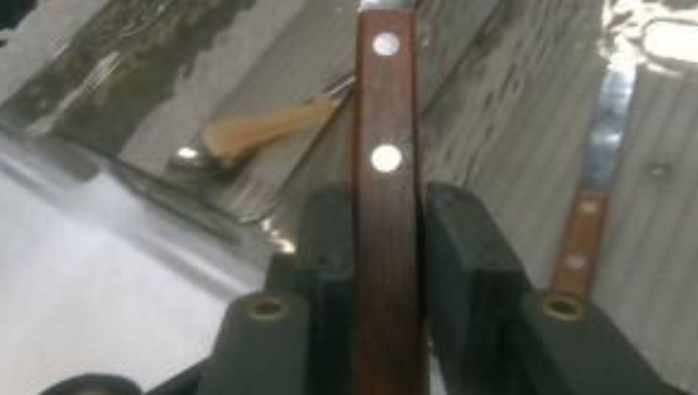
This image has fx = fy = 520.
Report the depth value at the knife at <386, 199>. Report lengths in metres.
0.087 m.
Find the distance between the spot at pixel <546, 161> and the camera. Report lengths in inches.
10.2 in.
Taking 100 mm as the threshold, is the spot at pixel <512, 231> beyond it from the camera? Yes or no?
Yes.
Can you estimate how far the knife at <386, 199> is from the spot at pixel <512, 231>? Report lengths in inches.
6.8 in.
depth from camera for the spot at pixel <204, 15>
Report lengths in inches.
12.7 in.
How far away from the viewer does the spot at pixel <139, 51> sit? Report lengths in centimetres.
29.4 cm.
